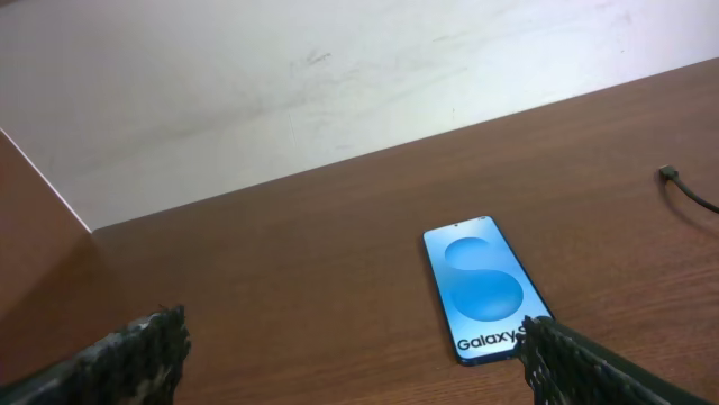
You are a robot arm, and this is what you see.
The width across the phone works out to 7.3 centimetres.
The camera is separated from the phone by 29.4 centimetres.
